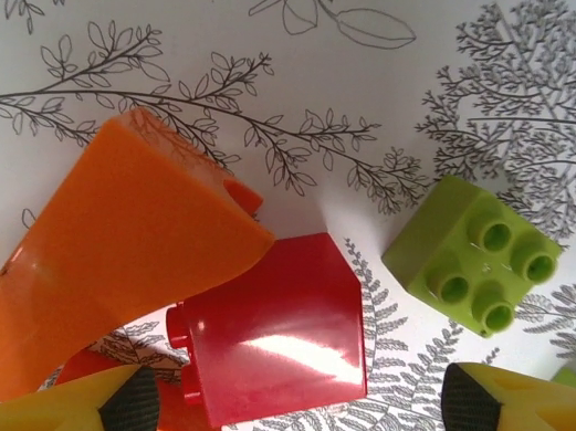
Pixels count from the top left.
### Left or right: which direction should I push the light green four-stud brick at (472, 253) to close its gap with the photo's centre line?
left

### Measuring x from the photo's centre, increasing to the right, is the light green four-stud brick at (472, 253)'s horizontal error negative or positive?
positive

